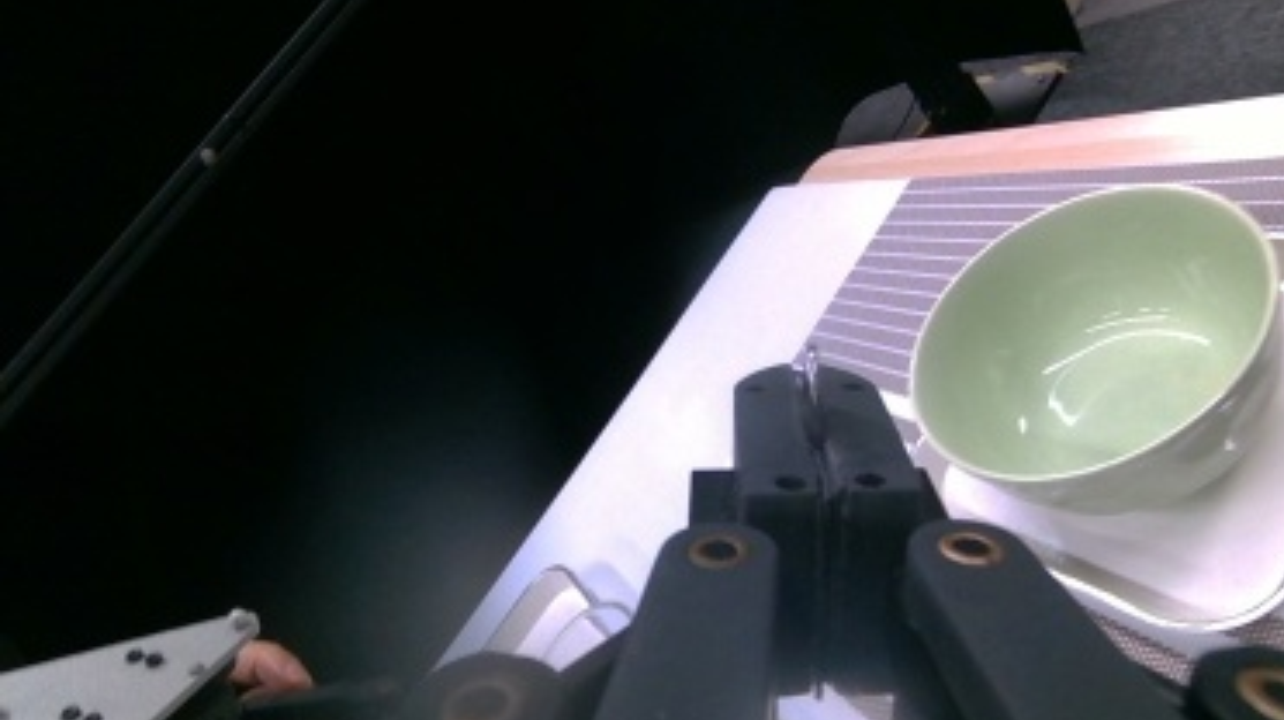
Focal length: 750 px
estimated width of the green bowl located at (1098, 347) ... 5 inches
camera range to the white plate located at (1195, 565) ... 10 inches
